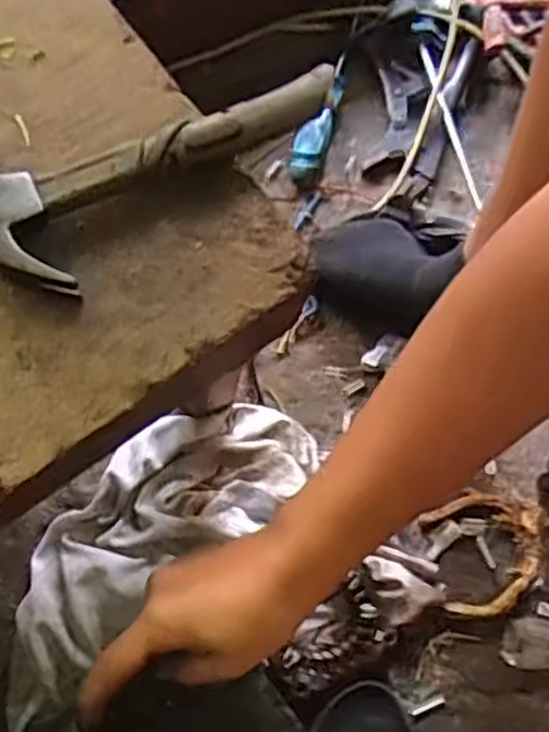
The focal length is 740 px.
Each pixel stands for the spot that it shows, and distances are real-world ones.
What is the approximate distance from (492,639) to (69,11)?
0.593 meters

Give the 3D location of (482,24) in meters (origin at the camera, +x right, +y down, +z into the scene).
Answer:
(0.198, -0.328, 0.816)

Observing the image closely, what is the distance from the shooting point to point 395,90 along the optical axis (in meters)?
0.817

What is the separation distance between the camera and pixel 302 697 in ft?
2.007

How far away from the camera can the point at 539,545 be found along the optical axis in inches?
27.26

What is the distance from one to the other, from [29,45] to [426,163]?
1.549 feet

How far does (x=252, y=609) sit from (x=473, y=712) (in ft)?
1.242

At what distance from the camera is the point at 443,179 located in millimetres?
809

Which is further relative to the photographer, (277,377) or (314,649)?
(277,377)

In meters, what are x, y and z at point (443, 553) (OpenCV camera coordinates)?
(0.156, 0.178, 0.699)

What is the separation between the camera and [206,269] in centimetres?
40.1

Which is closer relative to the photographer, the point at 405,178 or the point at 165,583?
the point at 165,583

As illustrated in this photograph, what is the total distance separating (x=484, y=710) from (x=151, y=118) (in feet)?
1.836

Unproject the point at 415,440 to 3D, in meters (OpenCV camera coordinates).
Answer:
(0.062, 0.035, 0.342)

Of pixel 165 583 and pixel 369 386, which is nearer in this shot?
pixel 165 583

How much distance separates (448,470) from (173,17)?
572 mm

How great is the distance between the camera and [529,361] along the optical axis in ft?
1.075

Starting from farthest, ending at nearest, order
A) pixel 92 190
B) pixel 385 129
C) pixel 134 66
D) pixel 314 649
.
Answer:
pixel 385 129, pixel 314 649, pixel 134 66, pixel 92 190

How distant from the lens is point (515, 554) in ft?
2.270

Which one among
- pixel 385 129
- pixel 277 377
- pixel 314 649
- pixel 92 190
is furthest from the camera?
pixel 385 129

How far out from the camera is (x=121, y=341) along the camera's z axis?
1.254 ft

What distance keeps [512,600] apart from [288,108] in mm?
478

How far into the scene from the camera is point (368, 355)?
738mm
